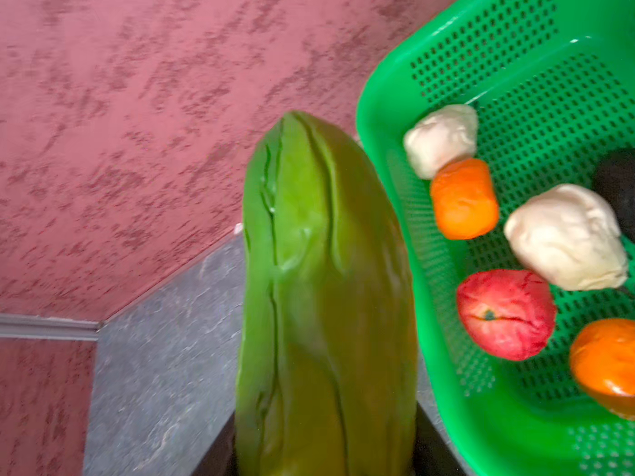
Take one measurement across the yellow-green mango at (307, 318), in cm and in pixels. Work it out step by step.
Real size ≈ 4.4 cm
Edges: (243, 316), (416, 322)
Size in pixels = √((416 − 243)² + (322 − 316)²) = 173 px
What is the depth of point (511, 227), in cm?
25.3
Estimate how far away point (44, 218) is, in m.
0.455
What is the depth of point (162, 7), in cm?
27.2
